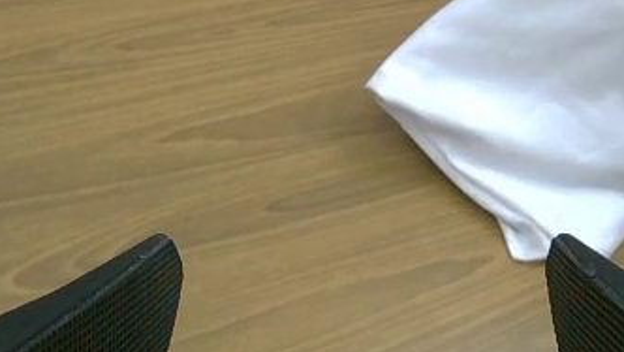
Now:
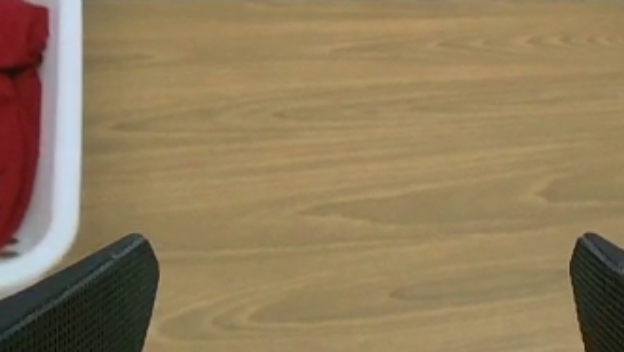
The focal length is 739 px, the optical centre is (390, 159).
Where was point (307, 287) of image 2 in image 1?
[176, 214]
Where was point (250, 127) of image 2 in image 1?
[93, 62]
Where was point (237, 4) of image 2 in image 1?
out of view
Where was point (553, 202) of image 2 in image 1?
hidden
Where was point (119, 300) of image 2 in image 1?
on the gripper
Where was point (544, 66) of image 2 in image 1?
out of view
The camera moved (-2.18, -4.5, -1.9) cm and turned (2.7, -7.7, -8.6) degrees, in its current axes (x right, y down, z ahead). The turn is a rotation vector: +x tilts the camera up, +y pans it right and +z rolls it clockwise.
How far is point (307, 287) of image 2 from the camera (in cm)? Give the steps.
Match in image 1: (176, 214)
Lens distortion: small
Corrected for the turn = (176, 214) rotated by (-2.7, 7.7, 8.6) degrees = (271, 222)
Disparity in y = 222 - 287 = -65 px
Pixels from centre = 222 - 159 = 63 px
Depth = (focal length * move down - pixels from centre * move ahead) / disparity = (739 * (-4.5) - 63 * (-1.9)) / (-65) = (-3325.5 - (-119.7)) / (-65) = -3205.8 / (-65) = 49.3 cm
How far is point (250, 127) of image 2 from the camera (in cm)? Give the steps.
Match in image 1: (93, 62)
Lens distortion: small
Corrected for the turn = (93, 62) rotated by (-2.7, 7.7, 8.6) degrees = (218, 66)
Disparity in y = 66 - 127 = -61 px
Pixels from centre = 66 - 159 = -93 px
Depth = (focal length * move down - pixels from centre * move ahead) / disparity = (739 * (-4.5) - (-93) * (-1.9)) / (-61) = (-3325.5 - 176.7) / (-61) = -3502.2 / (-61) = 57.4 cm
